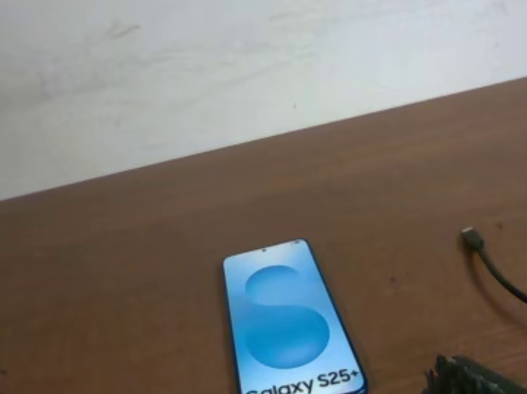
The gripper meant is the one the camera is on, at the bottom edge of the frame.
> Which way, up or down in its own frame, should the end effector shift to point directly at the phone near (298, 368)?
down
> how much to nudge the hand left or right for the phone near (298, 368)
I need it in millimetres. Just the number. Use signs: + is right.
+48
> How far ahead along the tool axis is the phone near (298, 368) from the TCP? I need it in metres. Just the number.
0.153
